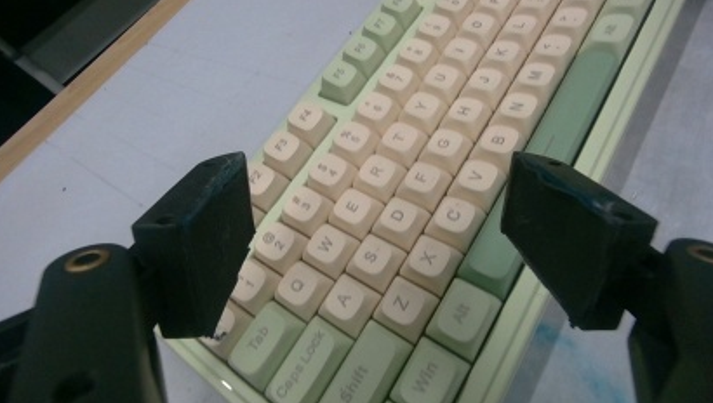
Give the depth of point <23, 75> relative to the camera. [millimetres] 1252 millimetres
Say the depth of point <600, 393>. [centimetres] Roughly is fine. 12 centimetres
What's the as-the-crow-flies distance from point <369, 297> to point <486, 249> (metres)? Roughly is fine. 0.04 metres
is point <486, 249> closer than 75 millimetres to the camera no
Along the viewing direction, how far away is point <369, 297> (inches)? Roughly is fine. 5 inches
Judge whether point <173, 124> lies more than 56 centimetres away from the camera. no
